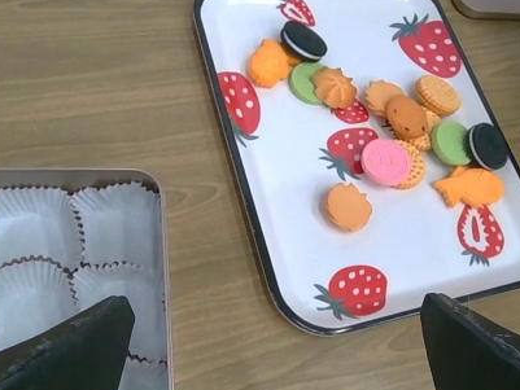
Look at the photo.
[request] I'm aiming for the orange cookie at (436,93): left or right from here?
[reply] Right
[request] The gripper must shift which way to line up with the tray at (410,250), left or right?
[reply] Right
[request] How far forward must the end effector still travel before its fingertips draw even with the tray at (410,250) in inches? Round it.
[reply] About 8 inches
[request] How far is the orange cookie at (436,93) in front of your fingers, counting only the direction they point in inches? Round it.
[reply] About 13 inches
